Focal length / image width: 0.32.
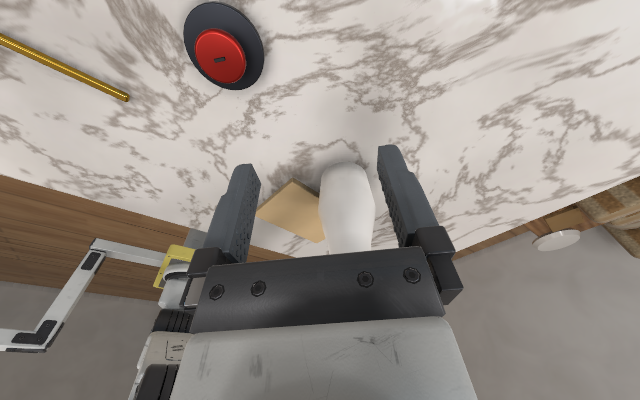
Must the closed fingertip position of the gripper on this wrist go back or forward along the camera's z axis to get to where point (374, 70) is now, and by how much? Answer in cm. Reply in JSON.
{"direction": "forward", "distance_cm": 20.1}

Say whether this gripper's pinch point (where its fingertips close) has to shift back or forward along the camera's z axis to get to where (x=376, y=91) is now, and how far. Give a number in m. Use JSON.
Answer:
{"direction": "forward", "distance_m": 0.225}

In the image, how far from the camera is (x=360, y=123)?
39.6cm

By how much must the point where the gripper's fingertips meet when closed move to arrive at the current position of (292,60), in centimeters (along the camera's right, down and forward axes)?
(-3.6, -17.6, 18.8)

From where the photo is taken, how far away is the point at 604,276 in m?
1.949

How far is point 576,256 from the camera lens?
6.968ft

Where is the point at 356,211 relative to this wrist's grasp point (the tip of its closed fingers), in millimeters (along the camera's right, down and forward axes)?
(62, 38, 243)

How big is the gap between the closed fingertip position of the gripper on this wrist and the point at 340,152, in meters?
0.325

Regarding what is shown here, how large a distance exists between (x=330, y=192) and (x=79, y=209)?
8.763 ft

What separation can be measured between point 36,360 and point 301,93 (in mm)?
5054

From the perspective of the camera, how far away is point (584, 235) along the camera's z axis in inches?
83.88

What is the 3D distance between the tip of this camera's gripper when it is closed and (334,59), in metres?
0.261

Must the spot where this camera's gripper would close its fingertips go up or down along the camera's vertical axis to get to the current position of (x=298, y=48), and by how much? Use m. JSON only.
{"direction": "up", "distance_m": 0.186}

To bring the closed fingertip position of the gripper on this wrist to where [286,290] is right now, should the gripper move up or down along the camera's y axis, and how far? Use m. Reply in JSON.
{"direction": "down", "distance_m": 0.046}

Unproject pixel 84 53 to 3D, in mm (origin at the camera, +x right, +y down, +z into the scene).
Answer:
(-317, -197, 304)

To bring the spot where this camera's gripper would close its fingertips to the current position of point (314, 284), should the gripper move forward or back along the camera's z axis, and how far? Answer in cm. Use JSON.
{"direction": "back", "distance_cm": 6.3}

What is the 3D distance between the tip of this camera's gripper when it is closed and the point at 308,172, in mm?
355

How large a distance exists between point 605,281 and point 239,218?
10.368ft

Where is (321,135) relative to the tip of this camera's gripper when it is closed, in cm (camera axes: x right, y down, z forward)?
(0.5, -9.8, 28.3)

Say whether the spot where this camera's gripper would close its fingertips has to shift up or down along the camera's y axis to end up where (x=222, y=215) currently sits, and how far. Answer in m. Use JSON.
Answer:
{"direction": "down", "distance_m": 0.026}
